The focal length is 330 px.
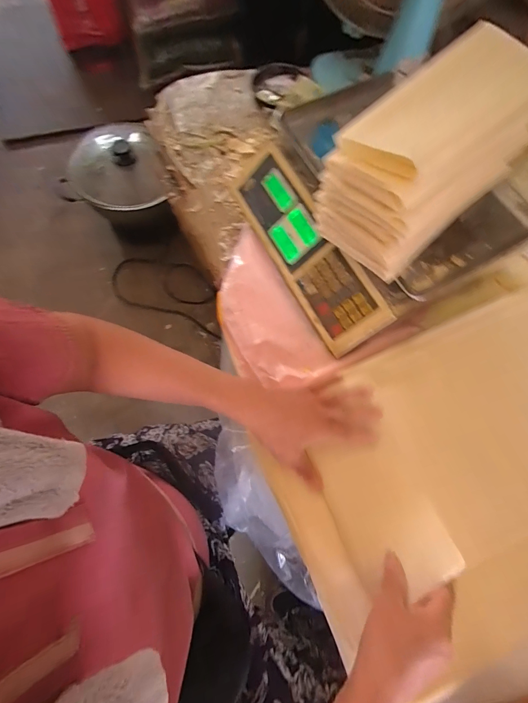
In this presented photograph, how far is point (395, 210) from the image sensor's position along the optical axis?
331 mm

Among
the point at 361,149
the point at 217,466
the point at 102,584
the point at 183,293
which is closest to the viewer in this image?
the point at 102,584

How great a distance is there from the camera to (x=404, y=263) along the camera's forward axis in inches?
15.45

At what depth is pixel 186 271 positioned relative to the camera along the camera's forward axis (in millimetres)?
1102

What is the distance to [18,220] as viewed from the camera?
1.174 m

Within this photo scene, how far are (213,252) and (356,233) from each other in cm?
29.5

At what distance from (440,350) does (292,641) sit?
17.94 inches

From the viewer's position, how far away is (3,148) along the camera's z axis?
4.134 feet

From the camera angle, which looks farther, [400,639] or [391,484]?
[391,484]

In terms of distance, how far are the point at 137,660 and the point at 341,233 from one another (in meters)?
0.424

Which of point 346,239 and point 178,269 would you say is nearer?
point 346,239

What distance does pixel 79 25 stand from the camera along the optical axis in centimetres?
125.9

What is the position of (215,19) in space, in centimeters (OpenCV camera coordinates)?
(-17.6, -121.3, 121.0)

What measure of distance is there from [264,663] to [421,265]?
1.808 feet

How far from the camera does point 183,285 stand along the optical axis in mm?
1071

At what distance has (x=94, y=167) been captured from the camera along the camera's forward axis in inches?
37.04

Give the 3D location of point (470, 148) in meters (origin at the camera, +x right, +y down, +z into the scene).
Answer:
(0.211, -0.209, 0.338)

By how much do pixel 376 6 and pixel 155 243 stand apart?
802 mm

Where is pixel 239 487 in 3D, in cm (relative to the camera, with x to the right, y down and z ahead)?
(-3.4, 18.8, 45.7)

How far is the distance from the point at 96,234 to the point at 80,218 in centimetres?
9.7

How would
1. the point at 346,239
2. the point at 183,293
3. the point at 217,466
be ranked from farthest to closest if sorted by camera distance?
the point at 183,293
the point at 217,466
the point at 346,239

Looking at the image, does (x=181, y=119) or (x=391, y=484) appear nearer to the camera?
(x=391, y=484)

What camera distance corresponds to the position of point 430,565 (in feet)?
1.042
